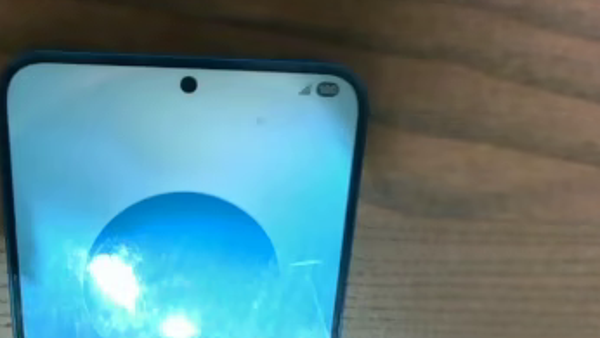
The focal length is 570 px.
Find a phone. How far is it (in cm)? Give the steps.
Position in the image: (181, 160)
Edge pixels: (11, 284), (344, 284)
Size in the image = 344 - 11 = 333 px
Physical size ≈ 7.5 cm
Depth = focal length * physical size / size in the image = 570 * 7.5 / 333 = 12.8 cm
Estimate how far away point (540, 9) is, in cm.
12.6
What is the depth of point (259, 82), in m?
0.11
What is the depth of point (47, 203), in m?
0.12
